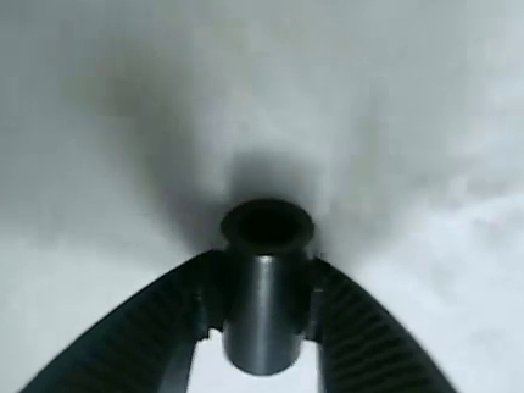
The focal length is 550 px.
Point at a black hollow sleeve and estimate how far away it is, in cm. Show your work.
Pixel: (262, 322)
Edge pixels: (267, 199), (271, 375)
Size in the image = √((271 - 267)² + (375 - 199)²) = 176 px
Real size ≈ 4.1 cm
Depth = focal length · real size / size in the image = 550 · 4.1 / 176 = 12.8 cm
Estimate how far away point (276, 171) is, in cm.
12.3
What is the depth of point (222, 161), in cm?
12.4
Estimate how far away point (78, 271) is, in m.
0.14
